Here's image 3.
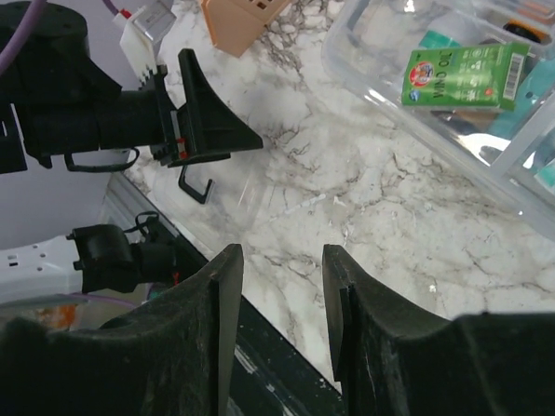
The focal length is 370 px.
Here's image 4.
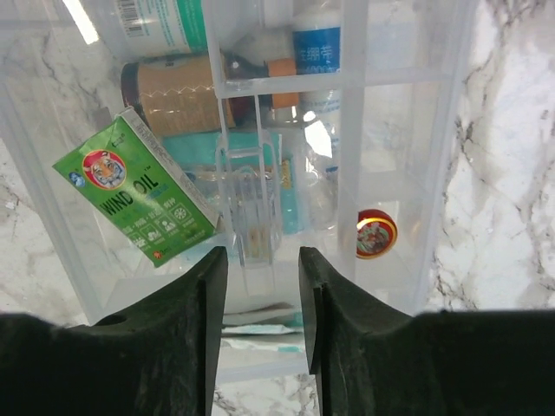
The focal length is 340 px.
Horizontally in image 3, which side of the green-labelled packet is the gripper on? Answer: left
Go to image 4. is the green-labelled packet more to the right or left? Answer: left
